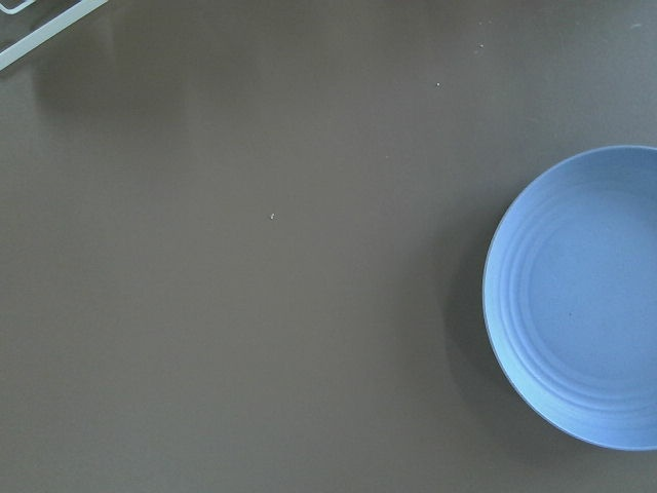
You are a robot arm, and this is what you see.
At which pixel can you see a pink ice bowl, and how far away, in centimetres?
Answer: There isn't a pink ice bowl in this view.
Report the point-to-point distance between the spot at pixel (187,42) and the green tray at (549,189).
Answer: I can't find the green tray in this picture.
